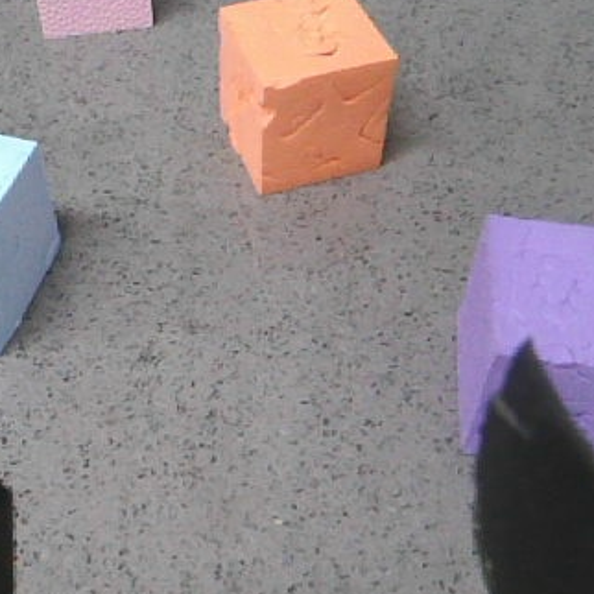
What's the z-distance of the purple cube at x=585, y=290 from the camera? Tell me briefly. 290 mm or so.
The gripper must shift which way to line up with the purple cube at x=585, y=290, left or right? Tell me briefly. Right for the purple cube at x=585, y=290.
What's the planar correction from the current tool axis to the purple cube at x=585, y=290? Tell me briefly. It's 113 mm right and 49 mm down.
